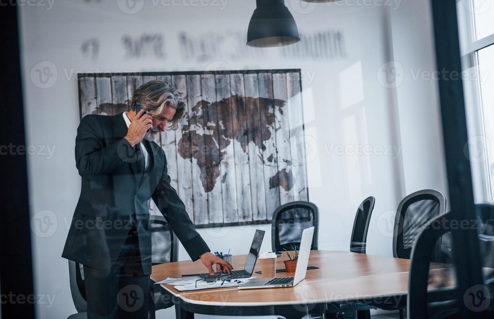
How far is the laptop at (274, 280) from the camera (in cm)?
170.4
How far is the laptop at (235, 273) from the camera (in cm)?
205.9
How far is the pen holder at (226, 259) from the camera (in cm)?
210.9
